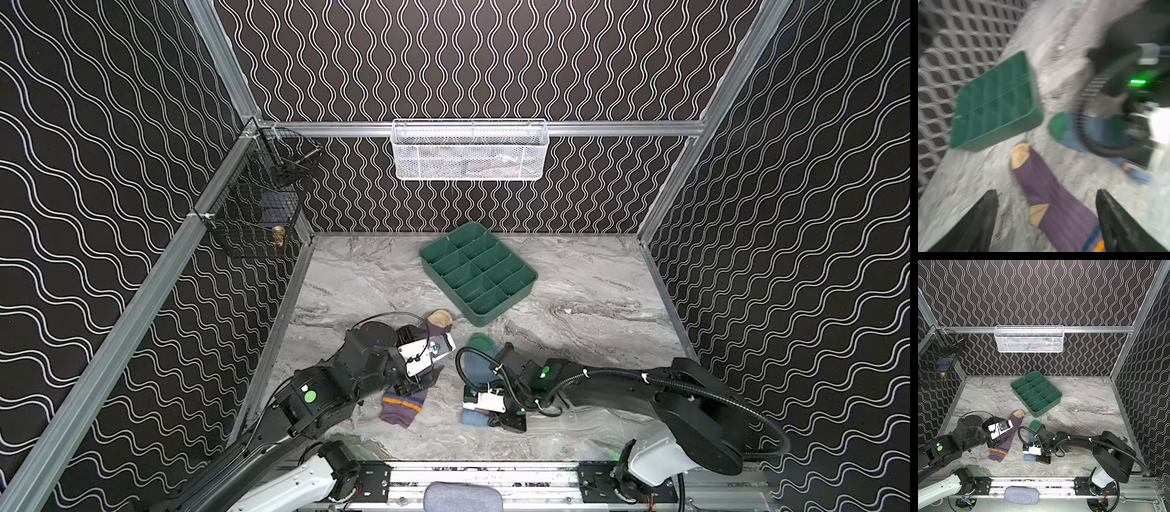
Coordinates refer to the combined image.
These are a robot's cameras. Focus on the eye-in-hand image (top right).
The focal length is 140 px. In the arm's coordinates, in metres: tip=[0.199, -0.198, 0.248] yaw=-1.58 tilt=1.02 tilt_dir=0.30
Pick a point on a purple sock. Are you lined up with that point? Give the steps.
Purple sock: pixel (1051, 185)
Going straight down, the gripper lands at: (1098, 199)
Error right in the image: about -0.097 m
Error up in the image: about 0.027 m
Image right, in the arm's axes = (cos(yaw), sin(yaw)) = (cos(-1.58), sin(-1.58)) = (-0.009, -1.000)
Image up, in the arm's axes = (-sin(yaw), cos(yaw)) = (1.000, -0.009)
Move = error right * image right + error up * image up = -0.097 * (-0.009, -1.000) + 0.027 * (1.000, -0.009) = (0.028, 0.097) m
New position = tip + move = (0.199, -0.198) + (0.028, 0.097) = (0.227, -0.101) m
Distance to move = sqrt(0.028^2 + 0.097^2) = 0.101 m
Lined up (within 0.02 m)? 0.101 >= 0.02, so no
